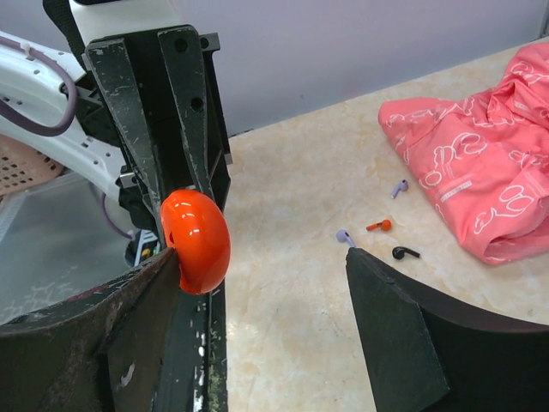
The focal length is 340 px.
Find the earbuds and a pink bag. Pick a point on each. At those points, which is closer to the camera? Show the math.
Earbuds: at (378, 225), depth ≈ 45.7 cm
Pink bag: at (480, 163), depth ≈ 39.4 cm
Compare the depths: 39.4 < 45.7
Closer: pink bag
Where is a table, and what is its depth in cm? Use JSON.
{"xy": [284, 196], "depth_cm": 55.1}
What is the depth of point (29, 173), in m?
0.767
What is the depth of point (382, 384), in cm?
10.4
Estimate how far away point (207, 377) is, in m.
0.399
